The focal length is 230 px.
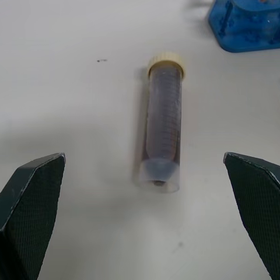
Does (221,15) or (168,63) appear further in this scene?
(221,15)

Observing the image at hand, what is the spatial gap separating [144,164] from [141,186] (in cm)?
1.6

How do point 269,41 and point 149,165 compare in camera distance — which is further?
point 269,41

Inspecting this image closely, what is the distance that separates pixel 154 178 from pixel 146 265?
0.052 metres

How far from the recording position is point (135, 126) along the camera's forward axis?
0.194 meters

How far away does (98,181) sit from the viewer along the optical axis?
0.538 feet

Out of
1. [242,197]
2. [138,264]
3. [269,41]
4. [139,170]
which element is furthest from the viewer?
[269,41]

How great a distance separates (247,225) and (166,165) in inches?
2.88

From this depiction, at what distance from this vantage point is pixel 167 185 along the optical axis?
0.532 feet

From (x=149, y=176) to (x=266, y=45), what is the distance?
19.8cm

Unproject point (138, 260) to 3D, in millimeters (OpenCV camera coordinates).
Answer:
(-1, 71, 135)

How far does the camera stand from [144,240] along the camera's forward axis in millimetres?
143

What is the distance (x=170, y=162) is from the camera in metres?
0.155

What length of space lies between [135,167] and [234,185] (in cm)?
8.8

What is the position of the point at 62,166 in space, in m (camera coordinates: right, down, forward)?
(-0.033, 0.011, 0.096)

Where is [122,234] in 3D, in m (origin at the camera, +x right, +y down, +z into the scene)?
(-0.011, 0.059, 0.142)

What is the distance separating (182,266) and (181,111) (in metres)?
0.109

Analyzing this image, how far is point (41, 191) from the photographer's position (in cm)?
7.3

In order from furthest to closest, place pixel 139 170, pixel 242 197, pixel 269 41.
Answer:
pixel 269 41 → pixel 139 170 → pixel 242 197

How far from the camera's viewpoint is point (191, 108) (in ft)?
0.675

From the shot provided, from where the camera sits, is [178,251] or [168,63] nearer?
[178,251]

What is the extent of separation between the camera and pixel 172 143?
0.533 ft

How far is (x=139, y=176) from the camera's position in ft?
0.554
